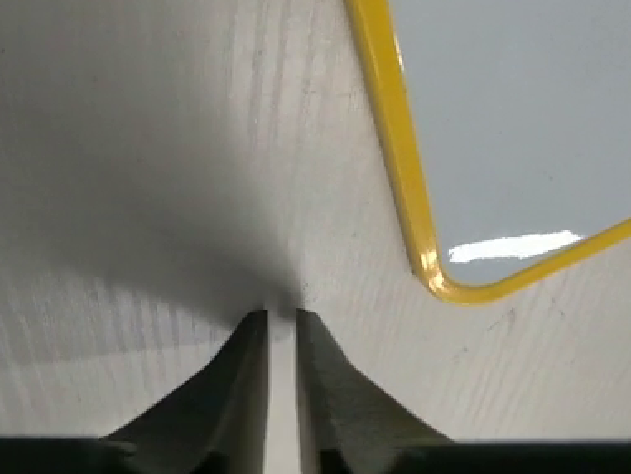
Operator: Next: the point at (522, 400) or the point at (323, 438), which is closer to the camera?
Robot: Out of the point at (522, 400) and the point at (323, 438), closest to the camera is the point at (323, 438).
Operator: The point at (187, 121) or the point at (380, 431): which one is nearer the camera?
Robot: Checking the point at (187, 121) against the point at (380, 431), the one with less depth is the point at (380, 431).
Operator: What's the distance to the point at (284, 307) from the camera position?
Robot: The point at (284, 307) is at a depth of 149 mm.
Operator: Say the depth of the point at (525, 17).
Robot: The depth of the point at (525, 17) is 125 mm.
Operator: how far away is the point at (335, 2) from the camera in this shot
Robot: From the look of it, the point at (335, 2) is 111 mm from the camera.
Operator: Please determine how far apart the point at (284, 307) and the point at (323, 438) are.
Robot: The distance separating the point at (284, 307) and the point at (323, 438) is roughly 73 mm.
